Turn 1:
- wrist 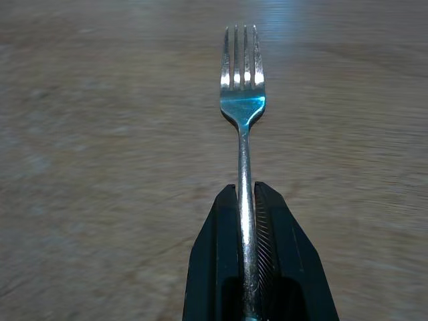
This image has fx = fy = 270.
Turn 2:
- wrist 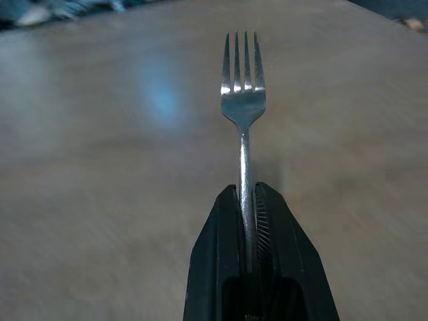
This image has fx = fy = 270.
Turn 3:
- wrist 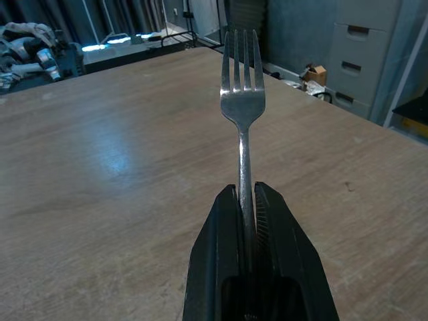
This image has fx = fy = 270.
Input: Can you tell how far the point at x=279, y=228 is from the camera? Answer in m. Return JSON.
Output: {"value_m": 0.076}
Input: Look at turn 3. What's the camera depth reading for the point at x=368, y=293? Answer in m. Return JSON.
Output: {"value_m": 0.138}
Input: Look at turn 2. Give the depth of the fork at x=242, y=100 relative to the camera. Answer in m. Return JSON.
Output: {"value_m": 0.132}
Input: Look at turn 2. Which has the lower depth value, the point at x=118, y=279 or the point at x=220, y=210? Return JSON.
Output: {"value": "point at x=220, y=210"}
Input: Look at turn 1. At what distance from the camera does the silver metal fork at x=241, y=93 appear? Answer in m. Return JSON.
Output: {"value_m": 0.129}
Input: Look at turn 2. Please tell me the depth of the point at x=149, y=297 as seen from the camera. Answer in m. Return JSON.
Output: {"value_m": 0.115}
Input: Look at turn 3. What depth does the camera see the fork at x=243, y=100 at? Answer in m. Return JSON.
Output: {"value_m": 0.136}
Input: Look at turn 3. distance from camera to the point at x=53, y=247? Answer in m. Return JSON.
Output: {"value_m": 0.189}
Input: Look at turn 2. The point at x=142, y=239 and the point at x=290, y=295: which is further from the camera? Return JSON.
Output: {"value": "point at x=142, y=239"}
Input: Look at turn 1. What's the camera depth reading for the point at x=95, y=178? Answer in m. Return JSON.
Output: {"value_m": 0.121}
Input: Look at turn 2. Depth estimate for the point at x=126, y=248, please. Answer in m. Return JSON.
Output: {"value_m": 0.134}
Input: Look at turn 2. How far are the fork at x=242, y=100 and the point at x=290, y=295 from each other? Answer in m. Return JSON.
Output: {"value_m": 0.091}
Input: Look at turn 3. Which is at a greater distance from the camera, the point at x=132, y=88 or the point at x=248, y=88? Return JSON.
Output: {"value": "point at x=132, y=88"}
